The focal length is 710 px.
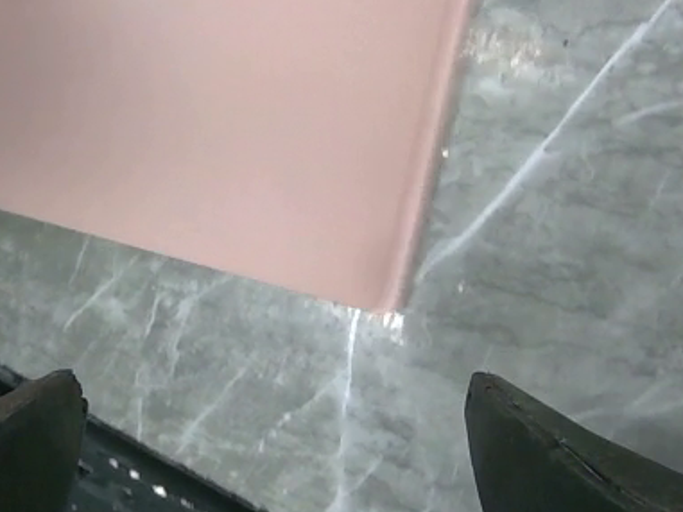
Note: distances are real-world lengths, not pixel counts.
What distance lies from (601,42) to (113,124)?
0.177 metres

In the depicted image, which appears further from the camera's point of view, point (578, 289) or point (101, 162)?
point (101, 162)

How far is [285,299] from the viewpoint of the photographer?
253mm

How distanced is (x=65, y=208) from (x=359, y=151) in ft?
0.429

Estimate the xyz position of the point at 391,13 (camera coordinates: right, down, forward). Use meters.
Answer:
(0.016, -0.078, 0.233)

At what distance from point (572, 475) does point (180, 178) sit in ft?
0.674

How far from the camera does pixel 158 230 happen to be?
0.892ft

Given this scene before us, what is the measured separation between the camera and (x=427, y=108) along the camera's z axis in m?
0.231

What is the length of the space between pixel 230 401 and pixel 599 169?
152 millimetres

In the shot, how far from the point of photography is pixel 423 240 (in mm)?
234

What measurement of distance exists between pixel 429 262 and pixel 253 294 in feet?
0.219

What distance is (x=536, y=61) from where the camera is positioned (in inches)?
8.58

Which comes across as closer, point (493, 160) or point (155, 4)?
point (493, 160)

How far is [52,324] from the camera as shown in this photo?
29.6 cm

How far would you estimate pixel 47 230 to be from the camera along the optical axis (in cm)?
29.3

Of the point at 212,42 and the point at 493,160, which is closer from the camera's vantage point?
the point at 493,160

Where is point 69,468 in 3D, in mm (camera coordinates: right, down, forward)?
(-55, 43, 136)

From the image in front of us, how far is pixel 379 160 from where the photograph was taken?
0.238 metres

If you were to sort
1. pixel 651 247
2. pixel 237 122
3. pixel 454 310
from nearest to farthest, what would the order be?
pixel 651 247
pixel 454 310
pixel 237 122

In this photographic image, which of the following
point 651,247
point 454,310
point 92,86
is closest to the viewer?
point 651,247

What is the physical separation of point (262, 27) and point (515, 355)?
0.140m

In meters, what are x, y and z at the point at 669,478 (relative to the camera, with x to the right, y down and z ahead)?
(0.042, 0.029, 0.091)

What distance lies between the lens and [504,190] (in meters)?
0.223
